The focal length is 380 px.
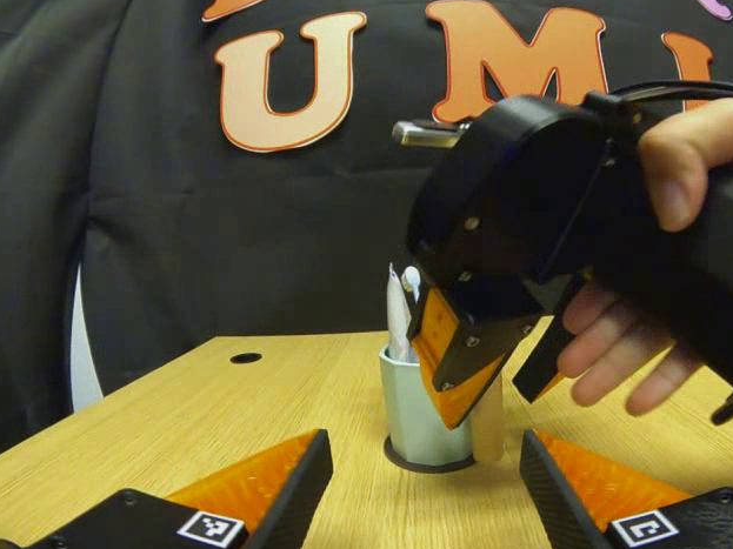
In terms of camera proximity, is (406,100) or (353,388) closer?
(353,388)

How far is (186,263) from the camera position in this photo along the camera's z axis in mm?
667

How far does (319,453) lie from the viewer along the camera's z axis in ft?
0.440

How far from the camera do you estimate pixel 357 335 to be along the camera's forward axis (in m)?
0.706

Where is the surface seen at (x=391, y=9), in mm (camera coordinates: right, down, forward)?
(22, -562, 541)

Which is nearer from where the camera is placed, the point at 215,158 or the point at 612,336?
the point at 612,336

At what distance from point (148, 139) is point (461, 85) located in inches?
23.80

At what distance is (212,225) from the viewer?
2.140 feet

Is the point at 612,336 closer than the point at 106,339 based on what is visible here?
Yes

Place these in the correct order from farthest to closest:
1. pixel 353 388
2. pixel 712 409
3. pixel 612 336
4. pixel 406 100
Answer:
pixel 406 100, pixel 353 388, pixel 712 409, pixel 612 336

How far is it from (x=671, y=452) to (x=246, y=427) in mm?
442

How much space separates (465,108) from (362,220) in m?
0.279

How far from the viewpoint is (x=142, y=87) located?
60.3 cm

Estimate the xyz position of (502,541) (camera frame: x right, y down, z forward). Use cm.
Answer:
(8.2, 20.5, 17.9)

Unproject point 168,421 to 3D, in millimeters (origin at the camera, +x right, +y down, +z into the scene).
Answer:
(-259, 207, 399)

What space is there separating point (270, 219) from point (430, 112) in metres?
0.343

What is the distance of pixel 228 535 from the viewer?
6.8 cm

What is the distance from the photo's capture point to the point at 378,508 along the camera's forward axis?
9.43 inches

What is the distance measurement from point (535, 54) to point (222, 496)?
76.6cm

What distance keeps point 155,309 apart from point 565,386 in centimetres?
72.1

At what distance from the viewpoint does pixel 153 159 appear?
2.055 feet

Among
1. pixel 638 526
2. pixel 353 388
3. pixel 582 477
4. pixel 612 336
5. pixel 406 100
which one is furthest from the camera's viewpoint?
pixel 406 100

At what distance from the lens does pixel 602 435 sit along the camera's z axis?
0.278 meters
